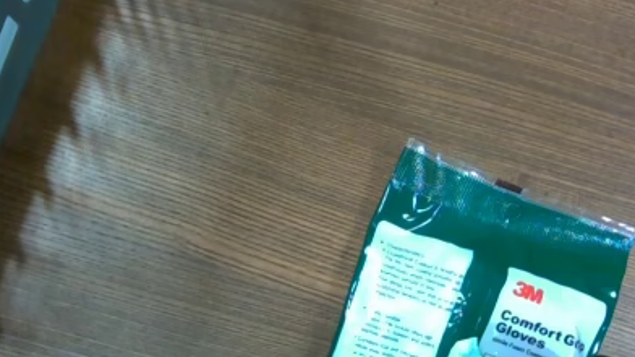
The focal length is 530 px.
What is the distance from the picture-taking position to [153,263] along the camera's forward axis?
27.5 centimetres

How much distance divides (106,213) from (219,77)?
3.73 inches

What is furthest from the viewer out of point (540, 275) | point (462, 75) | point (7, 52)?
point (462, 75)

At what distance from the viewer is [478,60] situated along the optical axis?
0.30m

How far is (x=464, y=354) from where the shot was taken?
0.857 ft

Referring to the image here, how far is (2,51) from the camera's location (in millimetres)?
234

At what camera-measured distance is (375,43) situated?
0.966ft

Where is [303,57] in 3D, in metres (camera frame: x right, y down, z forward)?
(-0.008, -0.066, 0.291)

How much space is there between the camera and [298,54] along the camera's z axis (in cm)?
29.1

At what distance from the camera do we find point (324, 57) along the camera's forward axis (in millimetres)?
292

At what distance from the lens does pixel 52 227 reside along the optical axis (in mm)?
273

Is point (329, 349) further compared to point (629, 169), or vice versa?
point (629, 169)

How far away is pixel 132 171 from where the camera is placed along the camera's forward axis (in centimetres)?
27.9

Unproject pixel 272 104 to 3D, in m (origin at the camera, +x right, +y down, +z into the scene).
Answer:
(-0.024, -0.040, 0.287)

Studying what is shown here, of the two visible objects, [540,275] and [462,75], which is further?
[462,75]

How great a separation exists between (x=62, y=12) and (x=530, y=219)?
27.6 centimetres

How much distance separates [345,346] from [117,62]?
193 mm

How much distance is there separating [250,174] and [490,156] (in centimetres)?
13.1

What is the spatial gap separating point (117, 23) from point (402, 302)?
0.698 ft

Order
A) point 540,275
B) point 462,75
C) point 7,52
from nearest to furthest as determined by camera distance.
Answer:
point 7,52, point 540,275, point 462,75

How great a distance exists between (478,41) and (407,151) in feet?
0.25

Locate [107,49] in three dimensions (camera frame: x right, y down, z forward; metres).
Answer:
(-0.114, -0.070, 0.285)

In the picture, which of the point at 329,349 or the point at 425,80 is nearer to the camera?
the point at 329,349
